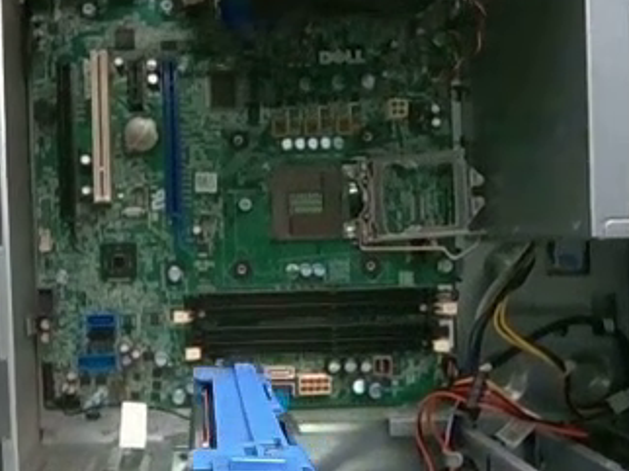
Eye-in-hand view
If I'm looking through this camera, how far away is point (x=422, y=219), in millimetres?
458 mm

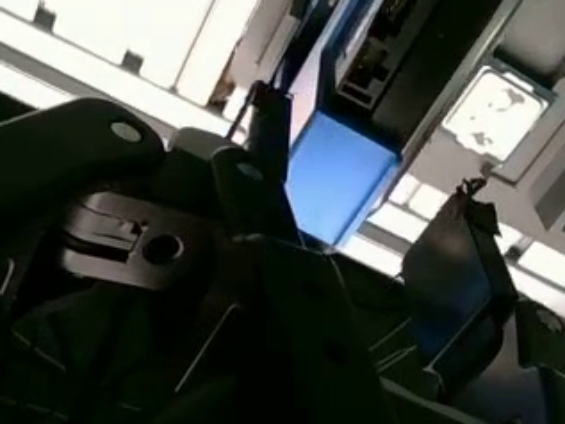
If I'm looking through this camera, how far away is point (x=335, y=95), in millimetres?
145 mm

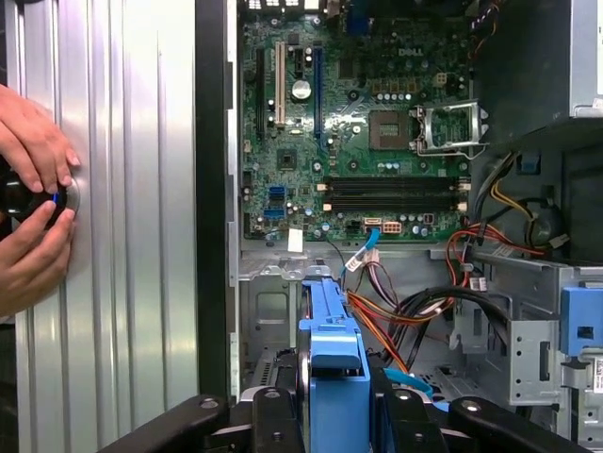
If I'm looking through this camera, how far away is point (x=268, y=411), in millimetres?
99 mm

